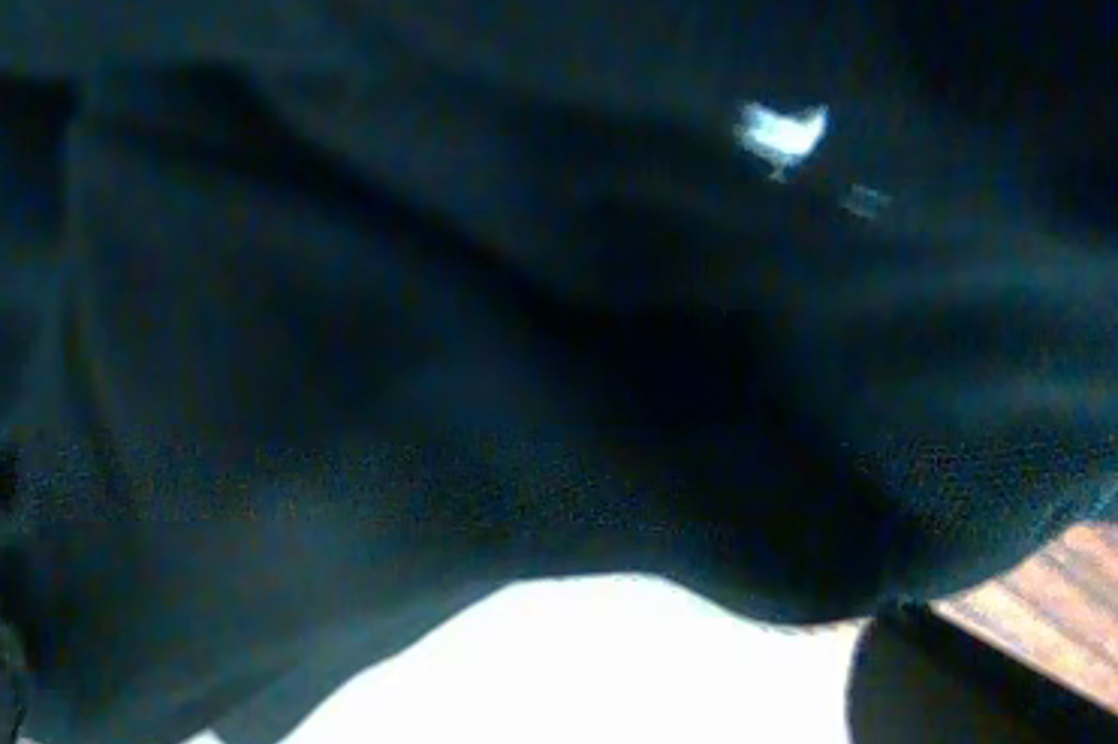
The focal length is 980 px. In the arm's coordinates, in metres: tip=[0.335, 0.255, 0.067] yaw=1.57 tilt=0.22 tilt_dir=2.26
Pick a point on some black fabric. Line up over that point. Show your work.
Black fabric: at (137, 91)
Spot straight below the gripper: (424, 617)
Offset right in the picture ≈ -0.026 m
Offset up in the picture ≈ 0.052 m
Picture right, in the arm's axes = (cos(yaw), sin(yaw)) = (cos(1.57), sin(1.57)) = (0.001, 1.000)
Picture up, in the arm's axes = (-sin(yaw), cos(yaw)) = (-1.000, 0.001)
Move = offset right × picture right + offset up × picture up = -0.026 × (0.001, 1.000) + 0.052 × (-1.000, 0.001) = (-0.052, -0.026) m
Goal = tip + move = (0.335, 0.255) + (-0.052, -0.026) = (0.283, 0.229) m
Distance to move = √((-0.052)² + (-0.026)²) = 0.058 m
Already lined up (within 0.02 m)? 0.058 ≥ 0.02, so no
